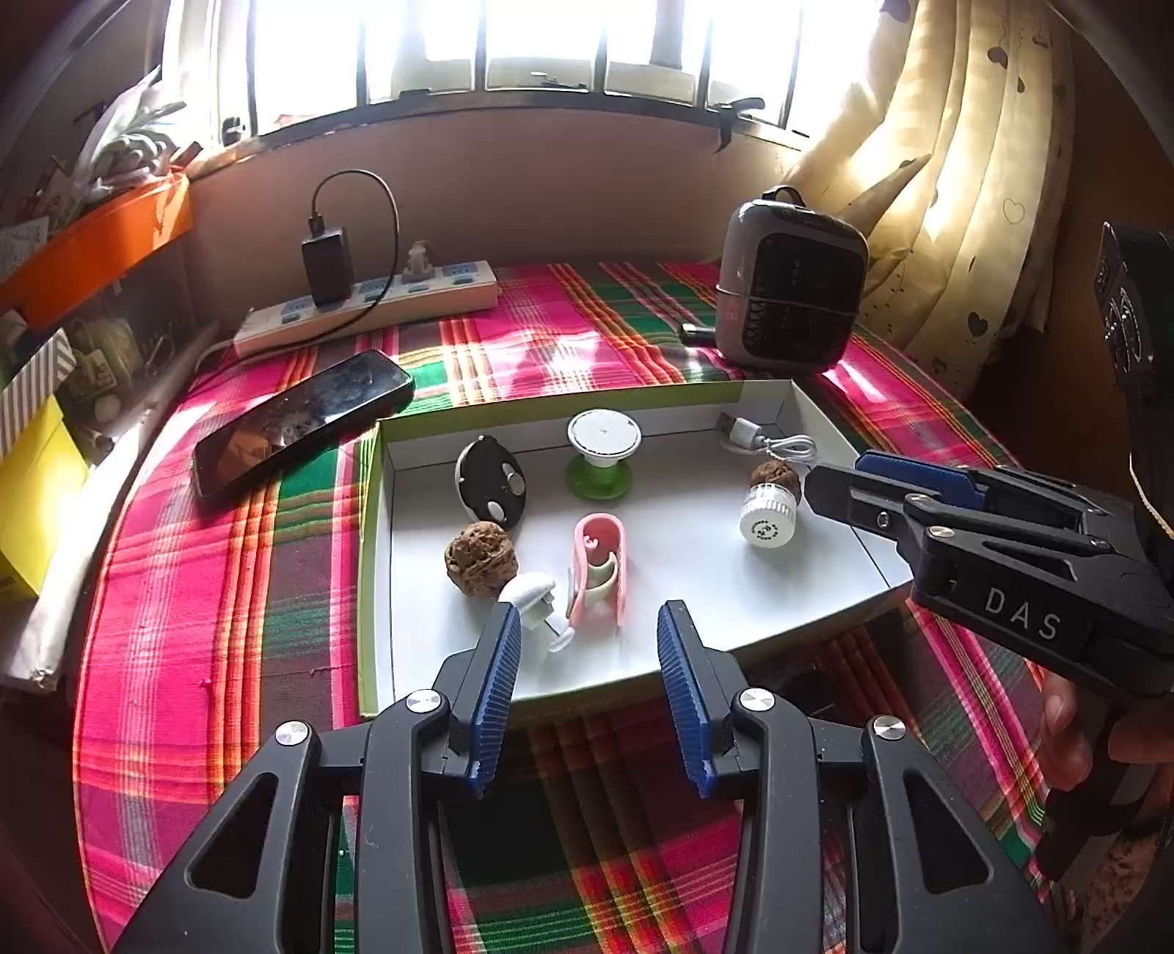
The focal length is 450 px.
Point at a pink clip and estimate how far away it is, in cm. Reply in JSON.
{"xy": [596, 561], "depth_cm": 18.9}
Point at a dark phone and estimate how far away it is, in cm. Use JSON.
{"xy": [275, 435], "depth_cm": 23.2}
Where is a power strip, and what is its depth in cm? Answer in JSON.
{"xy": [467, 286], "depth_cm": 35.8}
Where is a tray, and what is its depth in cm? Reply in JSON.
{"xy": [756, 604], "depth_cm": 18.9}
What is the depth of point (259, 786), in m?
0.05
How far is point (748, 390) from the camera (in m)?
0.25
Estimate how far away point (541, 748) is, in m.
0.14
